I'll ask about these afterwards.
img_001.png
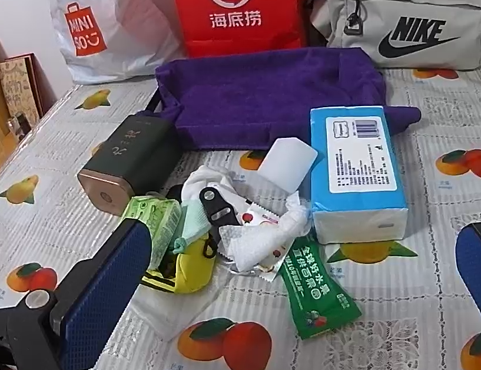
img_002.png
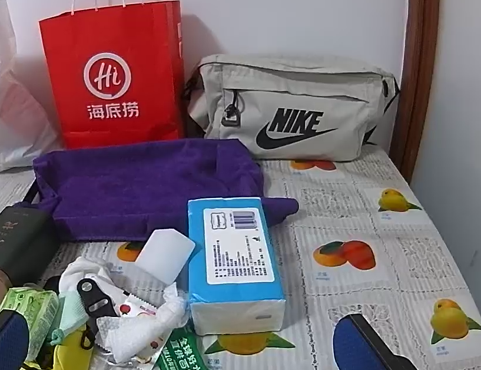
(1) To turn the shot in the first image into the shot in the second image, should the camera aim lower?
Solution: no
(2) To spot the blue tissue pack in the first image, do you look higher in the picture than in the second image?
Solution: yes
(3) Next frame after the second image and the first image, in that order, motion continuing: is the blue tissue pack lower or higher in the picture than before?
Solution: higher
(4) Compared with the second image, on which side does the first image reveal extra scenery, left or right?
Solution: left
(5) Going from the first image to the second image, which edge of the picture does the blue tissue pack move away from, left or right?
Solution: right
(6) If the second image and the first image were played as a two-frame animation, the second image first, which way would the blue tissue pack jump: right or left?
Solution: right
